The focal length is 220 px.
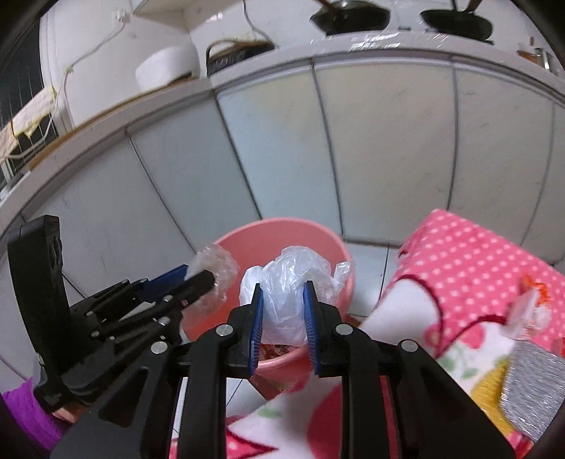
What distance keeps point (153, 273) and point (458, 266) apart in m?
0.700

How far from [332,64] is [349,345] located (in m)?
0.638

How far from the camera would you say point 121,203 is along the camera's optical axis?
451mm

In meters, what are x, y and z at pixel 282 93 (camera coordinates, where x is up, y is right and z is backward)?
(0.433, -0.003, -0.571)

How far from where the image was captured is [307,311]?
0.097m

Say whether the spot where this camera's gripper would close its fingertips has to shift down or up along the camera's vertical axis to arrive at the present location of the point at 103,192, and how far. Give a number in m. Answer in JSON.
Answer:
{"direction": "up", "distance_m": 0.140}

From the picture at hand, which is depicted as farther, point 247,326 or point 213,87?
point 213,87

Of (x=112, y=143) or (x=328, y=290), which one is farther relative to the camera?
(x=112, y=143)

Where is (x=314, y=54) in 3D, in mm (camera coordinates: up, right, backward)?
(487, 84, -438)

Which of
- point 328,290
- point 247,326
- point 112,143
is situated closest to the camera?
point 247,326

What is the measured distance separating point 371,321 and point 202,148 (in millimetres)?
713

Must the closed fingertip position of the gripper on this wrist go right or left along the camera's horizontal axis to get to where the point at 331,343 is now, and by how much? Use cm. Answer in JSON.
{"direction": "right", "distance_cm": 1.7}

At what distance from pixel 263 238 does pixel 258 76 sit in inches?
21.64

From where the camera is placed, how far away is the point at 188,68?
0.649 m

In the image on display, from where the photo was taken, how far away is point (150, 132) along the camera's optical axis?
48.6 cm

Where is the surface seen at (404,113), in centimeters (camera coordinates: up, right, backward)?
(32.7, 32.8, -45.6)

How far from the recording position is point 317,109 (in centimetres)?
56.7

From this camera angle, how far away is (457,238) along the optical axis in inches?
8.08

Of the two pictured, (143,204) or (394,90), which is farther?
(143,204)

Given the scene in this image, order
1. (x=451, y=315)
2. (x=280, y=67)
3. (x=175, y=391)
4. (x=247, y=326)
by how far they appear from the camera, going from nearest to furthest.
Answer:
1. (x=175, y=391)
2. (x=247, y=326)
3. (x=451, y=315)
4. (x=280, y=67)

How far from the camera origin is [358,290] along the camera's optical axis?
73.3 centimetres

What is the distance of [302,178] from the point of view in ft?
2.527

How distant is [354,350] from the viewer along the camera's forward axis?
64 mm

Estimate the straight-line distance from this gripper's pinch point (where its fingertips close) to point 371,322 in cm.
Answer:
10.4

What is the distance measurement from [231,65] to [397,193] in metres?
0.716

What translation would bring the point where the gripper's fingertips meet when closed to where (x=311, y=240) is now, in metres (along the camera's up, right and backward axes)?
(0.027, 0.040, -0.179)
